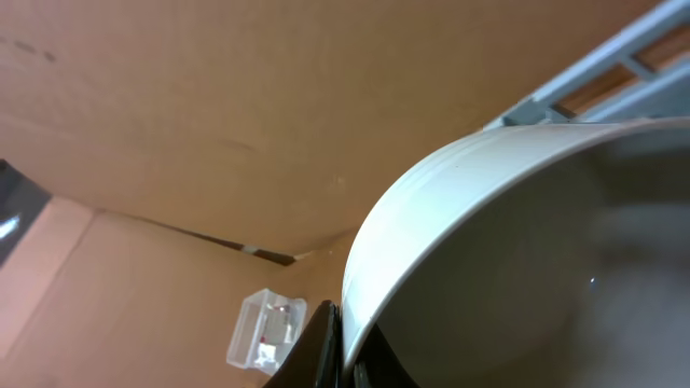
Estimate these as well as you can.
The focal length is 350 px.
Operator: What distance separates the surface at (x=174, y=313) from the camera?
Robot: Around 1161 mm.
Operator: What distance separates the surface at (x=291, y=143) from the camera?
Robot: Around 506 mm.
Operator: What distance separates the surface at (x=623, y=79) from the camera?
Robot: Around 229 mm.
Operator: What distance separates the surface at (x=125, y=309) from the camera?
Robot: Around 1102 mm.
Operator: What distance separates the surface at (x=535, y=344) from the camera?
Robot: Around 141 mm.
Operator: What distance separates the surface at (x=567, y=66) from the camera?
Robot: Around 302 mm.
